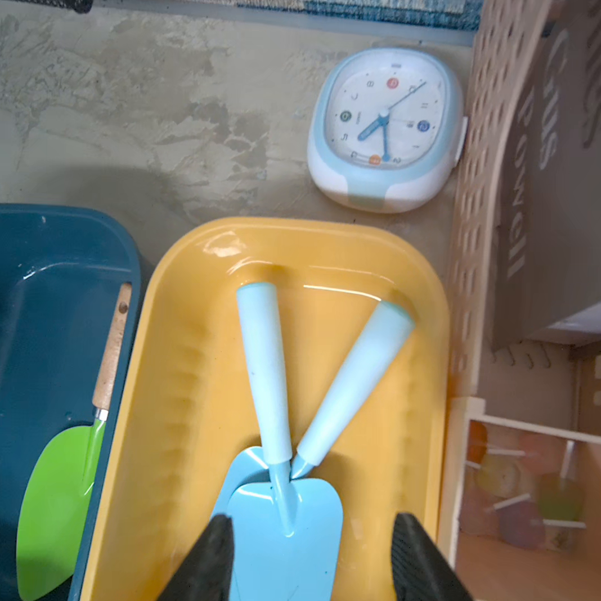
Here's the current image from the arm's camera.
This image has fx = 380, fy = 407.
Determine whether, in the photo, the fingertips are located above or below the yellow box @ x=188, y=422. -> below
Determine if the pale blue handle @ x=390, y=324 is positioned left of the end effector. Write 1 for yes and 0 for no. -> 0
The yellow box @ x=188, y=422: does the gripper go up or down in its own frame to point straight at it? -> down
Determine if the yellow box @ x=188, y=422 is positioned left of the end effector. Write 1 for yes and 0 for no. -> 1
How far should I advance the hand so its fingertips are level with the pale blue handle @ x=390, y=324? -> 13.6 centimeters
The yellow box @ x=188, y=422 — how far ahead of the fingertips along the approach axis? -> 14.0 centimeters
